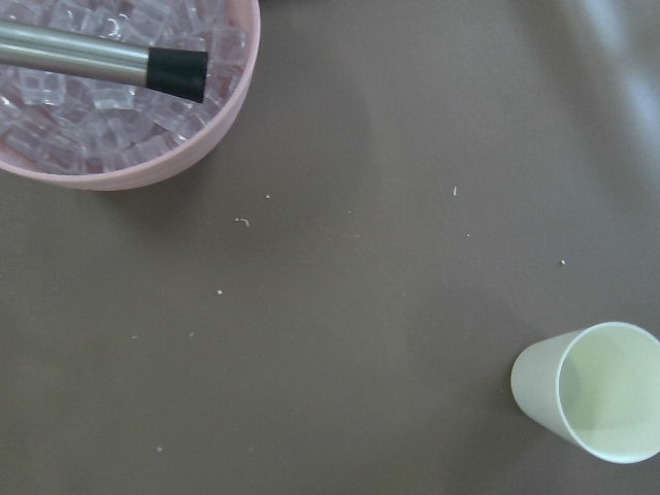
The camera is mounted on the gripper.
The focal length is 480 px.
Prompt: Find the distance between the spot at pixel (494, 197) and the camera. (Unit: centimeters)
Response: 38.2 centimeters

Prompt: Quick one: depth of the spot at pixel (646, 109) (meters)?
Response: 0.411 meters

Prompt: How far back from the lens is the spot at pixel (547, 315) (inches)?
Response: 14.4 inches

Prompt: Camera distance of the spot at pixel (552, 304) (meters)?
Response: 0.367 meters

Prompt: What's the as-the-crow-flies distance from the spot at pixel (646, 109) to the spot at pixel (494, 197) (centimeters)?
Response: 16.4 centimeters

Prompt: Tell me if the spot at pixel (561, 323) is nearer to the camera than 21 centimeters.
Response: no

